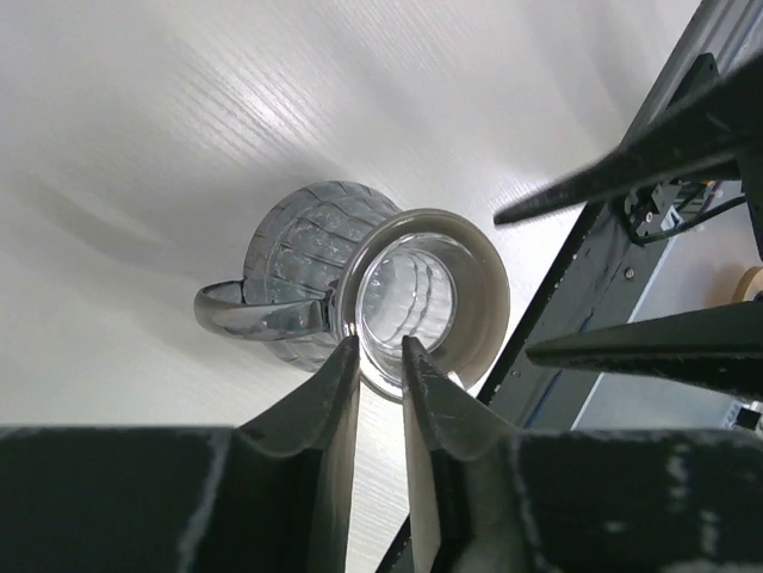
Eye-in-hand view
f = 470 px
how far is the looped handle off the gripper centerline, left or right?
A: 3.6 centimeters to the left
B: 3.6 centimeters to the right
A
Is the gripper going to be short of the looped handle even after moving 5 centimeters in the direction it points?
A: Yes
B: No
B
